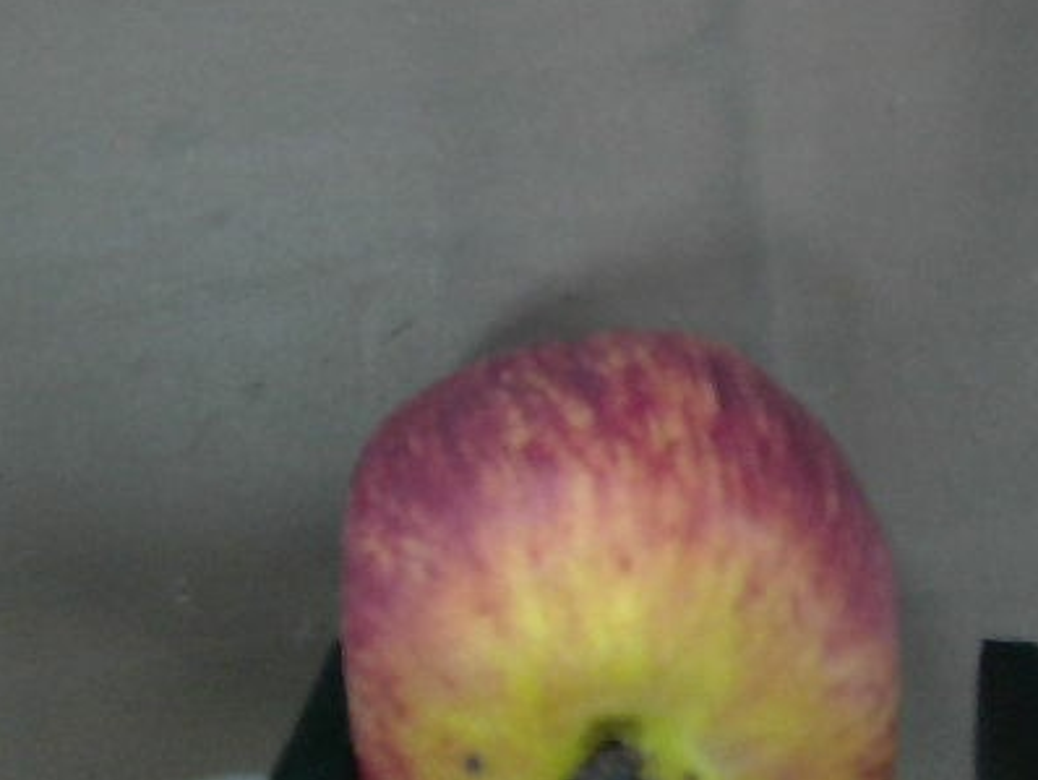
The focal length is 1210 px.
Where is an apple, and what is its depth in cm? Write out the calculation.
Position in the image: (624, 663)
Endpoints: (342, 628), (895, 628)
Apparent span = 895 - 342 = 553 px
Actual span ≈ 5.2 cm
Distance = focal length · actual span / apparent span = 1210 · 5.2 / 553 = 11.4 cm
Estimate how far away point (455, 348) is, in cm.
16.5
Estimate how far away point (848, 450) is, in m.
0.166
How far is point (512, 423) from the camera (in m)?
0.111
